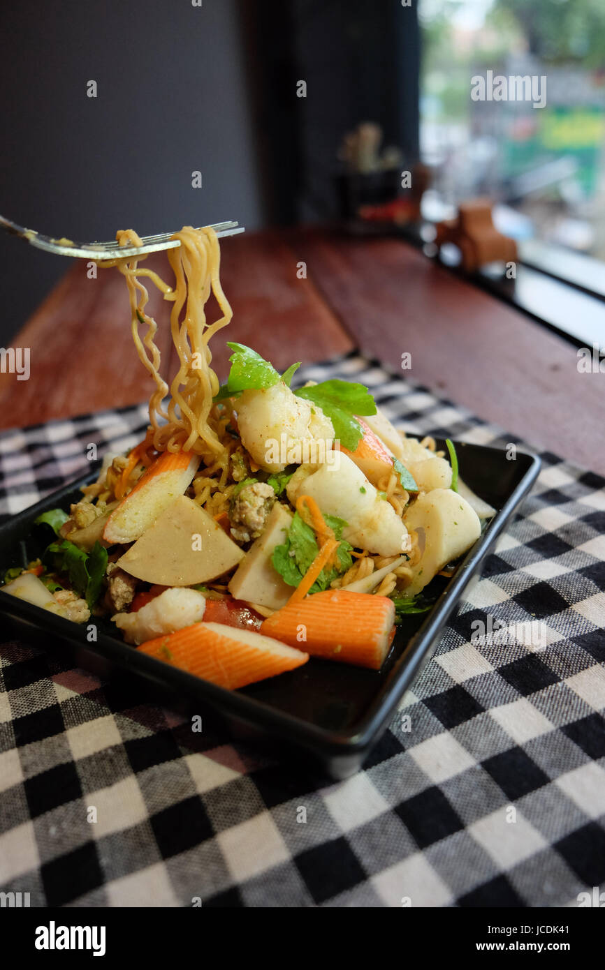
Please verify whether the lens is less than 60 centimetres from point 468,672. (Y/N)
Y.

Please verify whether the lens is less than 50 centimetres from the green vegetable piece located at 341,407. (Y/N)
Y.

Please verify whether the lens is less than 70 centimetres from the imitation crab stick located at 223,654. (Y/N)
Y.

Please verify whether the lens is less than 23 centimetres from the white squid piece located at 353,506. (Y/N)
N.

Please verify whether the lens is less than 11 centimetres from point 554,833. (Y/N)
N.

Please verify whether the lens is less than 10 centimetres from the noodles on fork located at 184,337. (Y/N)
N.

